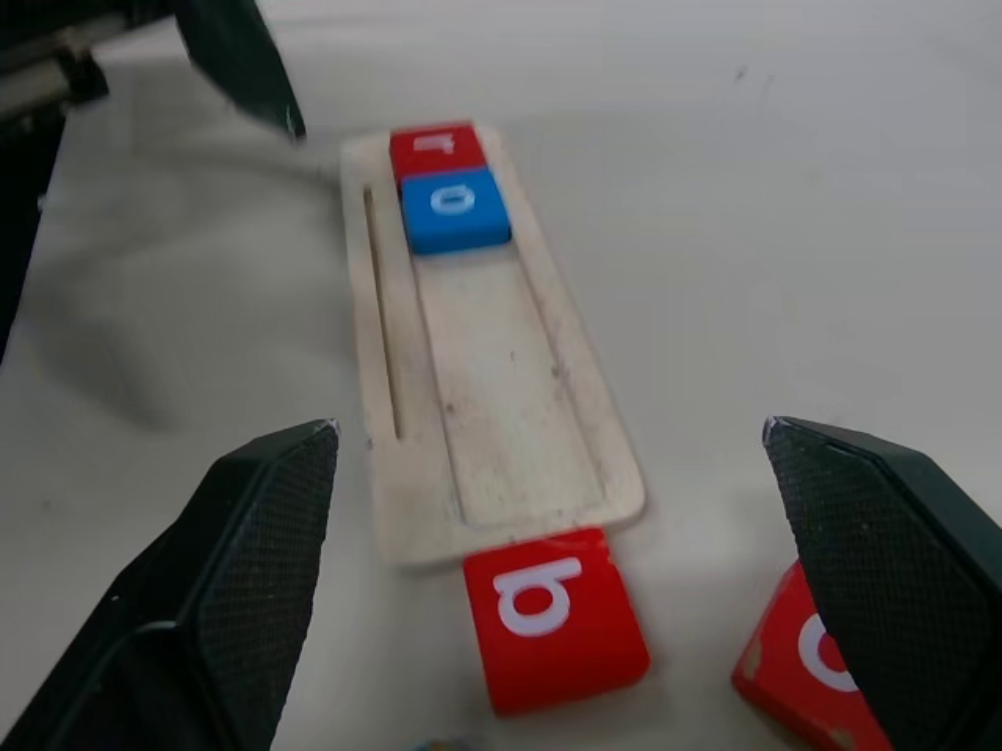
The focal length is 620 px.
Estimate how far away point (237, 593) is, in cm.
6.3
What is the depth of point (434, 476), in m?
0.138
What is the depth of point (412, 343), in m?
0.163
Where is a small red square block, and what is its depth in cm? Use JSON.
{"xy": [558, 629], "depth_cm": 11.4}
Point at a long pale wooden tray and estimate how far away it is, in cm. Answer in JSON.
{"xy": [498, 445], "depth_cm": 14.3}
